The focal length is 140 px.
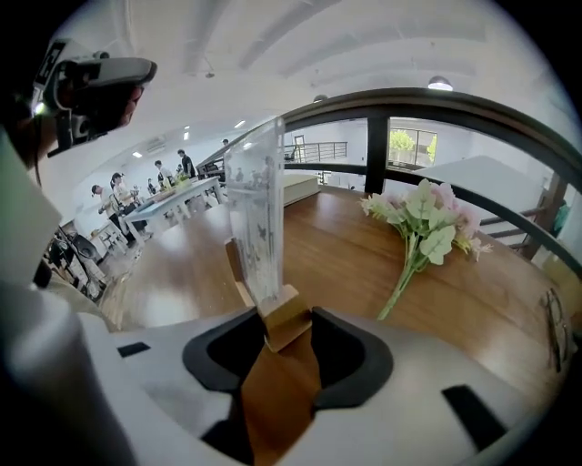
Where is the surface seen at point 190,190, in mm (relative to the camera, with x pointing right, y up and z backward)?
(-860, 400, -989)

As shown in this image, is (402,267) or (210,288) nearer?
(402,267)

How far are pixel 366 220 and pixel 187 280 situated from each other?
1.038ft

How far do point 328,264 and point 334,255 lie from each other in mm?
18

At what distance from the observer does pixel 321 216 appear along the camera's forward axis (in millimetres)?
273

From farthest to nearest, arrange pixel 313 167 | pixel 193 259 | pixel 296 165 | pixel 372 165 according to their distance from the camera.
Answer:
1. pixel 296 165
2. pixel 313 167
3. pixel 372 165
4. pixel 193 259

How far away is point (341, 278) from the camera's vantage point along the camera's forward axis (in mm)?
148

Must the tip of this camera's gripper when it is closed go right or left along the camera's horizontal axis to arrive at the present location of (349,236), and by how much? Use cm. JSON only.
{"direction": "right", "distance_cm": 9.9}

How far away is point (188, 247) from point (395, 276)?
36.0 centimetres

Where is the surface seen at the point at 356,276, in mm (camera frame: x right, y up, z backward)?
(75, -44, -146)

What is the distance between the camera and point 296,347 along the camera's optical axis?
0.324ft

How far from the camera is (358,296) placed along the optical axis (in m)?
0.126

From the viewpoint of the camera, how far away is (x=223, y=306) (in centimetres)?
13.9

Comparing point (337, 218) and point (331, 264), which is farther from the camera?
point (337, 218)

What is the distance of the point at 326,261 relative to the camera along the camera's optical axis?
0.564 ft

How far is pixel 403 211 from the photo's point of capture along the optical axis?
169 millimetres

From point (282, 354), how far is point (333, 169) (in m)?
0.537

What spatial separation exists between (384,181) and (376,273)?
0.356 meters

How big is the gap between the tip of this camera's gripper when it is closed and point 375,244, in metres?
0.155

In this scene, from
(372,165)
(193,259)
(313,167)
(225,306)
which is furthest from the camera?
(313,167)

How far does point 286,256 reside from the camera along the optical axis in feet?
0.632

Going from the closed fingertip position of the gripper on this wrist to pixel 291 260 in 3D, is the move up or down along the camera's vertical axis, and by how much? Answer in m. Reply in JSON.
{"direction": "up", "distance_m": 0.021}

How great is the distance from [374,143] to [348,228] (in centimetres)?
30.7

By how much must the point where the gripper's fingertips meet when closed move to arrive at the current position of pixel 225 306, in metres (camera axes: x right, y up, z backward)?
(-0.068, -0.026, -0.032)

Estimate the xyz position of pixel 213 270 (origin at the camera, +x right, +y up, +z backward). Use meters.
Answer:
(-0.118, -0.050, -0.189)

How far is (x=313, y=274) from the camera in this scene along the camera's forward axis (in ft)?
0.523
